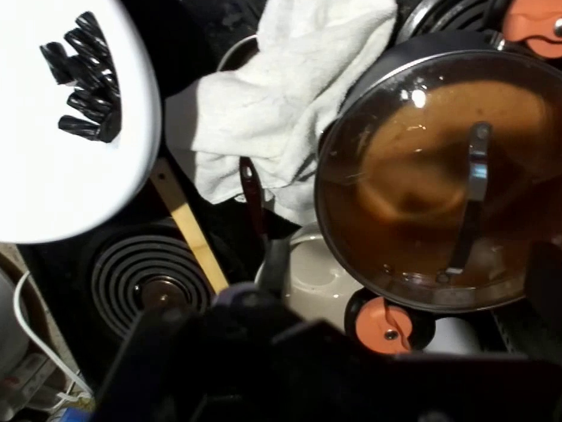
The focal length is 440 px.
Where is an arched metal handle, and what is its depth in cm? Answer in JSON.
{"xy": [478, 165], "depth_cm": 28.9}
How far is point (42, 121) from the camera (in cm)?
45.5
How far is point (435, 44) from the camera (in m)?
0.34
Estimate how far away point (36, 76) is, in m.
0.44
